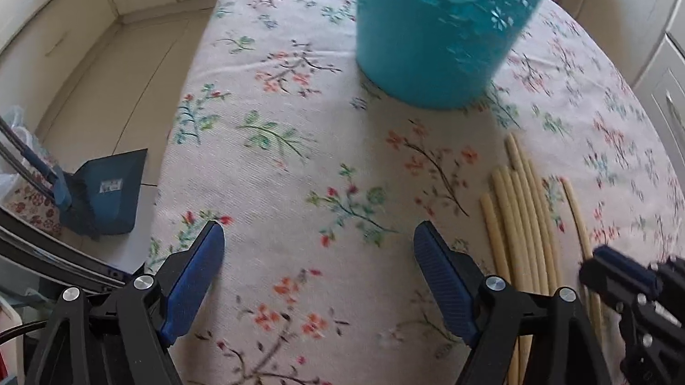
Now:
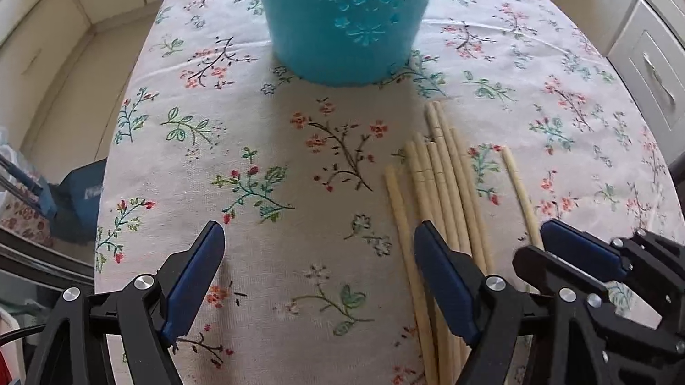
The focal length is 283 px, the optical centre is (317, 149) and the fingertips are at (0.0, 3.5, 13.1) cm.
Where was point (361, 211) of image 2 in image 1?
[460, 236]
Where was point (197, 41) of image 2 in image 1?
[269, 42]
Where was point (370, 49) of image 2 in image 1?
[468, 77]
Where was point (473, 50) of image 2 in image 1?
[536, 84]
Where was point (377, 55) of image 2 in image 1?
[471, 83]
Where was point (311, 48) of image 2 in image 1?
[412, 68]
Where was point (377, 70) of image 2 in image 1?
[464, 97]
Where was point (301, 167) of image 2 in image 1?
[402, 189]
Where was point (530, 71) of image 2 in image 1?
[581, 108]
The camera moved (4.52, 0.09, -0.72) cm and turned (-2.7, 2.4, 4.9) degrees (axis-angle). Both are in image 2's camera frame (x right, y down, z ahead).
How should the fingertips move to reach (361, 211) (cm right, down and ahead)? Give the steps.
Same point in image 1: (460, 236)
Lens distortion: too large to triangulate
Depth ≈ 12.9 cm
Right of the camera = (x − centre x) × depth / focal length = (361 − 317) × 12.9 / 283 = 2.0 cm
Down from the camera = (y − centre y) × depth / focal length = (211 − 149) × 12.9 / 283 = 2.8 cm
Offset = (right, down, depth) − fingertips = (2.0, 2.8, 12.9) − (0.0, 3.5, 13.1) = (2.0, -0.7, -0.2) cm
Between the fingers? maybe
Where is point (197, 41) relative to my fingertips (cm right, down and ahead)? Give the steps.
Same point in image 1: (269, 42)
Lens distortion: too large to triangulate
Depth ≈ 19.8 cm
Right of the camera ≈ -9.5 cm
Down from the camera ≈ -8.6 cm
Offset = (right, down, depth) − fingertips = (-9.5, -8.6, 19.8) − (0.0, 3.5, 13.1) = (-9.5, -12.1, 6.7) cm
Between the fingers? no
